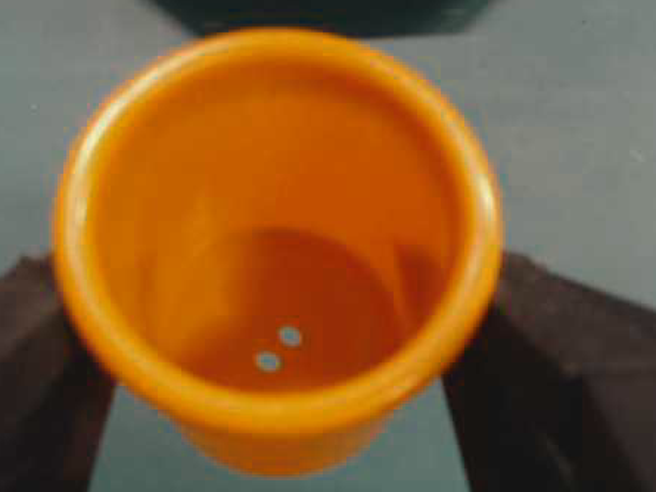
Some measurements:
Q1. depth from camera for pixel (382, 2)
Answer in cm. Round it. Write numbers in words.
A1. Twenty-seven centimetres.

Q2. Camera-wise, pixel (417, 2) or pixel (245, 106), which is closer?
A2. Pixel (245, 106).

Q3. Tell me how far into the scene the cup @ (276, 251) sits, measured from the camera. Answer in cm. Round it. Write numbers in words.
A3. Fifteen centimetres.

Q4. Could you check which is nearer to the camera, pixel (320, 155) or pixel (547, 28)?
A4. Pixel (320, 155).

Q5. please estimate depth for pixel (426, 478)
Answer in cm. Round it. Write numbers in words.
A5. Twenty centimetres.

